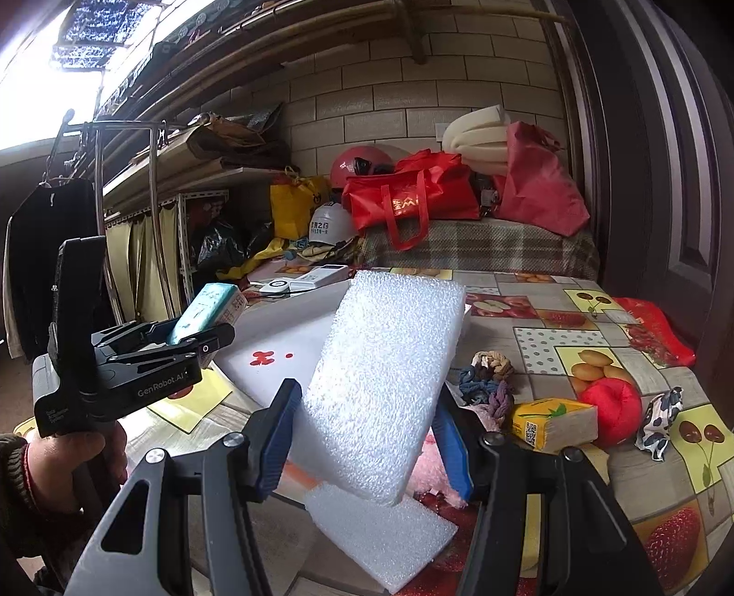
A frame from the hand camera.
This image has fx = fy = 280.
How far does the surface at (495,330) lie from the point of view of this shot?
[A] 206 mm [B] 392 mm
[B] 392 mm
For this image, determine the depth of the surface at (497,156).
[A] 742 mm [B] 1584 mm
[A] 742 mm
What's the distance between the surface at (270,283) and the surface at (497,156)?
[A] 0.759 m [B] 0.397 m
[A] 0.759 m
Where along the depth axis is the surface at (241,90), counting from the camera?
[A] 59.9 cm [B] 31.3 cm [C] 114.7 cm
[C] 114.7 cm
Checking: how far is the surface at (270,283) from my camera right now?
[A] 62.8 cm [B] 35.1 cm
[A] 62.8 cm
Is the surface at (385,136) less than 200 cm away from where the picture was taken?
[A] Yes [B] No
[A] Yes
